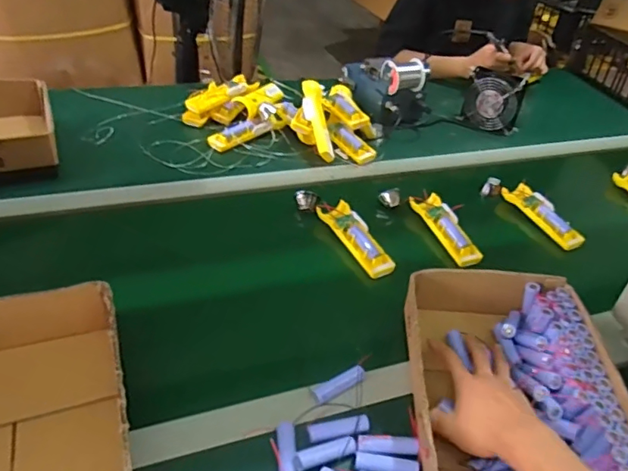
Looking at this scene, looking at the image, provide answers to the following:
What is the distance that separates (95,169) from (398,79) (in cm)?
60.2

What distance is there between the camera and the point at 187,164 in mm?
973

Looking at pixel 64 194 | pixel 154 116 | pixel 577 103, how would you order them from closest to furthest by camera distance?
pixel 64 194
pixel 154 116
pixel 577 103

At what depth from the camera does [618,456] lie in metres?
0.50

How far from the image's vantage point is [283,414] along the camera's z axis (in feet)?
1.92

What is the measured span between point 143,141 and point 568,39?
135.1 cm

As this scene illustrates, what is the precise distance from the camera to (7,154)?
846 mm

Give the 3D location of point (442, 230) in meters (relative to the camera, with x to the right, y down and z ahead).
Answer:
(0.210, -0.008, 0.849)

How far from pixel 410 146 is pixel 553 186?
11.98 inches

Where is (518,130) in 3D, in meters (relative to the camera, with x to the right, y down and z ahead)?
(0.464, -0.238, 1.166)

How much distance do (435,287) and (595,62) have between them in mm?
1124

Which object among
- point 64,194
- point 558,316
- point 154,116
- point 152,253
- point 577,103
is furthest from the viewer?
point 577,103

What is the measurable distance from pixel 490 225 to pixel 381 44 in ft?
2.22

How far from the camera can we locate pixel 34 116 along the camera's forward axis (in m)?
1.04

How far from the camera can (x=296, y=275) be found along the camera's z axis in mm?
792

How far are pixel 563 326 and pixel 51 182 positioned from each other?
811mm

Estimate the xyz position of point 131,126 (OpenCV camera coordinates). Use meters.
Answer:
(-0.358, -0.216, 1.071)

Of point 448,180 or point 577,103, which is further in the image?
point 577,103

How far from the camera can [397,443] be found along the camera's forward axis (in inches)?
22.01

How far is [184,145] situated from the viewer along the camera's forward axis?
101.3cm

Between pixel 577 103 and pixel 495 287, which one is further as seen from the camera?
pixel 577 103

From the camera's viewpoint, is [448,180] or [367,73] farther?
[367,73]

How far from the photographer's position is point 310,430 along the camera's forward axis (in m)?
0.56
